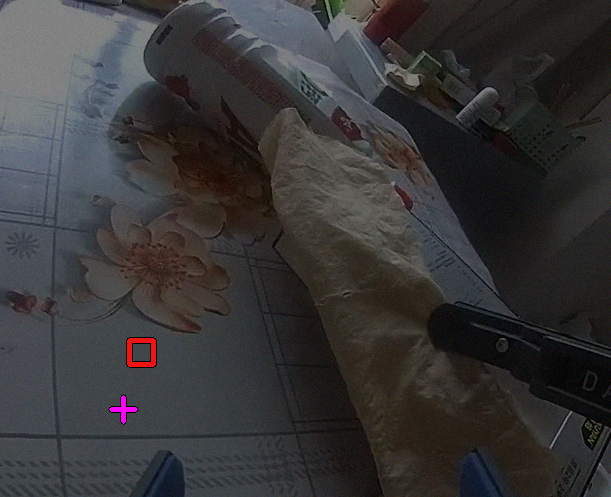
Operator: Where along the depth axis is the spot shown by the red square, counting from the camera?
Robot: about 20 cm
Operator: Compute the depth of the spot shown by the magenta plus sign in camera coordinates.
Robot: about 17 cm
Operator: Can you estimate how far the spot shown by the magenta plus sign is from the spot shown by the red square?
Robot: about 3 cm
